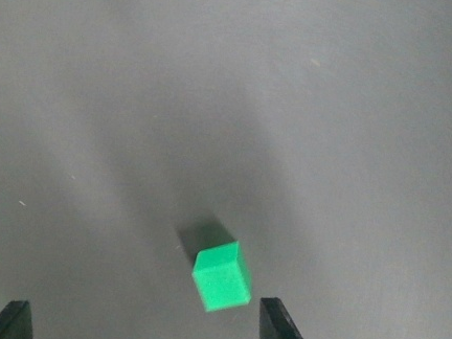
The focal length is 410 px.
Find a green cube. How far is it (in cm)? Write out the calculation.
Position in the image: (222, 274)
Edge pixels: (213, 247), (230, 306)
Size in the image = √((230 − 213)² + (306 − 247)²) = 61 px
Real size ≈ 4.8 cm
Depth = focal length × real size / size in the image = 410 × 4.8 / 61 = 32.3 cm
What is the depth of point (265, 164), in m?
0.31
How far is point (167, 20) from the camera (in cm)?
29.1
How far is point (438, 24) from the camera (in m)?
0.26
